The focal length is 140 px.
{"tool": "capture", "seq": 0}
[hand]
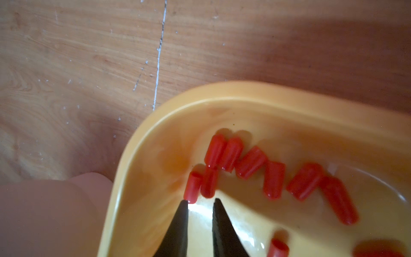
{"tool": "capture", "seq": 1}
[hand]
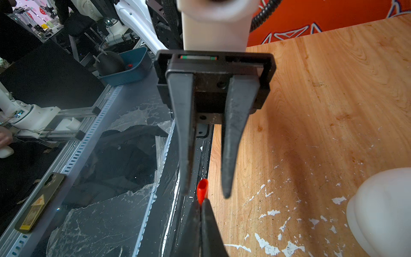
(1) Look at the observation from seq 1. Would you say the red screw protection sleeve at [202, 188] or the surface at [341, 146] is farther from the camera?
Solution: surface at [341, 146]
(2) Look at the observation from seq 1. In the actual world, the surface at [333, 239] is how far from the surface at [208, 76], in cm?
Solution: 29.4
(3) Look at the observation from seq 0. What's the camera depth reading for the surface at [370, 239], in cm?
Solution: 8.3
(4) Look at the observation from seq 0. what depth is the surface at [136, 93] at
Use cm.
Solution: 14.2
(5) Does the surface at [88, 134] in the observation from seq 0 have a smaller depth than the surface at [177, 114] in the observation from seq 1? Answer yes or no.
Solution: no
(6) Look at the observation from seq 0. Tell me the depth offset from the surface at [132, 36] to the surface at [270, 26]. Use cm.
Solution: -4.1
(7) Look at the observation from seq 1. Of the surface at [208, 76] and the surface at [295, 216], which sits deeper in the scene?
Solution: surface at [295, 216]
